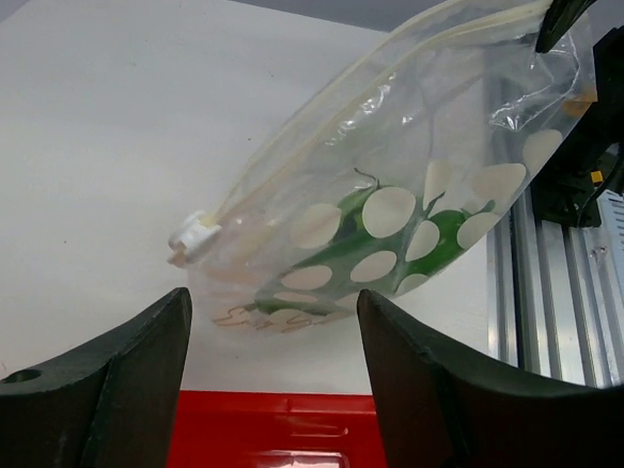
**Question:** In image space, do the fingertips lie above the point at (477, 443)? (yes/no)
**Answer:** Yes

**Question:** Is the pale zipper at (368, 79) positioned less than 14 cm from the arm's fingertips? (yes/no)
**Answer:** Yes

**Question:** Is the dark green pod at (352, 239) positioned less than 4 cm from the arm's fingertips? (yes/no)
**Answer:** No

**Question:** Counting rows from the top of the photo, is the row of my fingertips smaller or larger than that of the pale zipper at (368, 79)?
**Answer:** Larger

